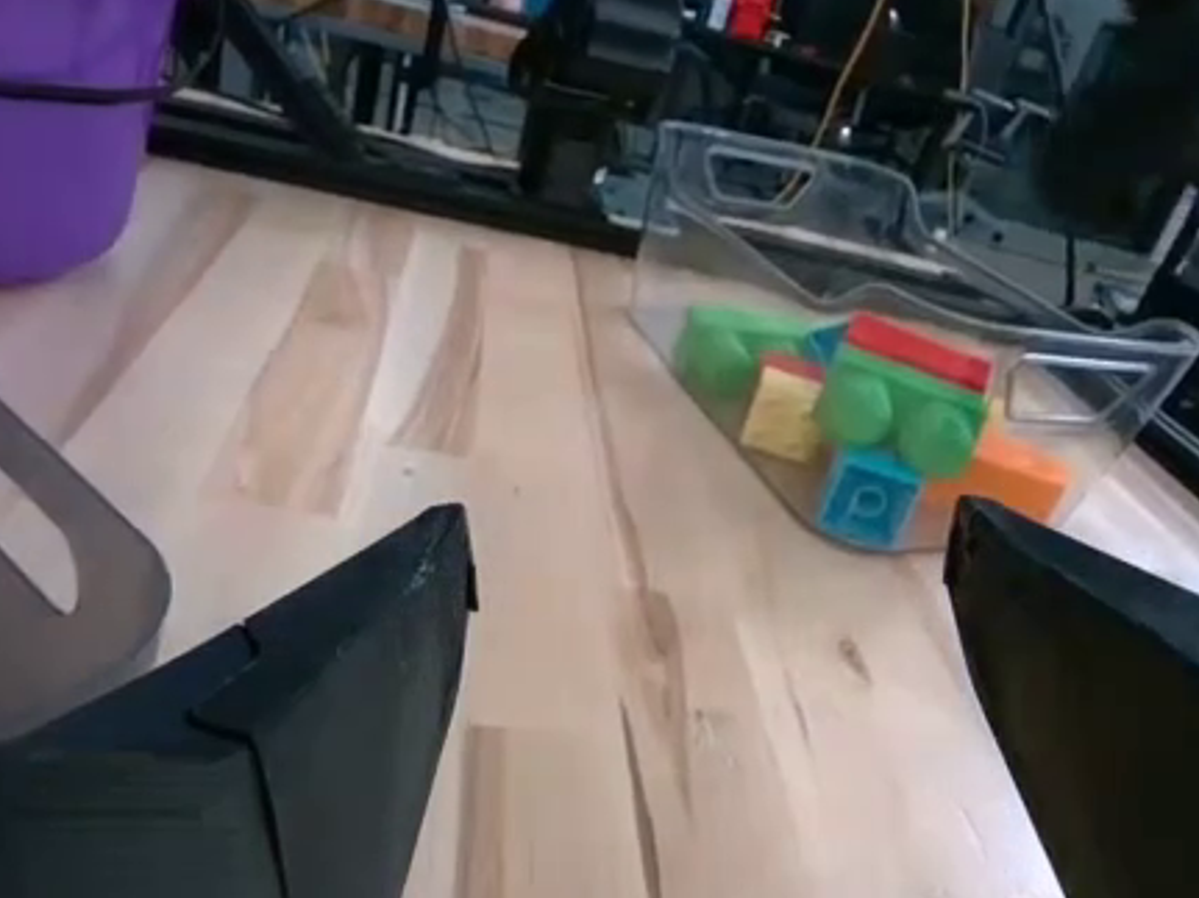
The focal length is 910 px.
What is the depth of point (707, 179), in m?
0.503
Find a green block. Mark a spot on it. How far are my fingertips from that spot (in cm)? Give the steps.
Where the fingertips would meet: pixel (731, 550), depth: about 10.9 cm
Green block: pixel (886, 407), depth: about 35.6 cm
Forward = object depth - fingertip depth = 35.6 - 10.9 = 24.7 cm
Right of the fingertips: about 8.5 cm
Down from the fingertips: about -1.4 cm
Total distance = sqrt(forward^2 + right^2 + down^2) = sqrt(24.7^2 + 8.5^2 + (-1.4)^2) = 26.2 cm
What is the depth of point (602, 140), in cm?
58.6
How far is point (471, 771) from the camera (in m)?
0.224
